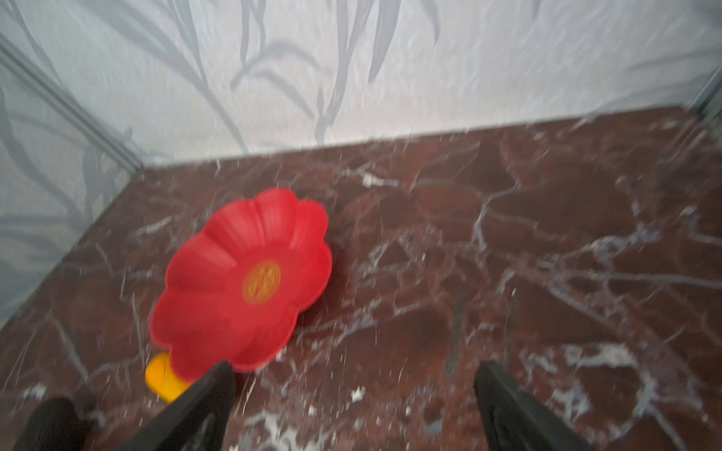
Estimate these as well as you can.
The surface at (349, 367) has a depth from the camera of 28 cm.
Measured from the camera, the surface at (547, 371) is 23 cm away.
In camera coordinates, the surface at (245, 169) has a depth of 56 cm.
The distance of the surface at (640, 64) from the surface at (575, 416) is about 44 cm.
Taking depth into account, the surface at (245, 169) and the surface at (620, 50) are 64 cm apart.
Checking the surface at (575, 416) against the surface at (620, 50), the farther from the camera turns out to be the surface at (620, 50).
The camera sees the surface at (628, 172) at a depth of 32 cm.
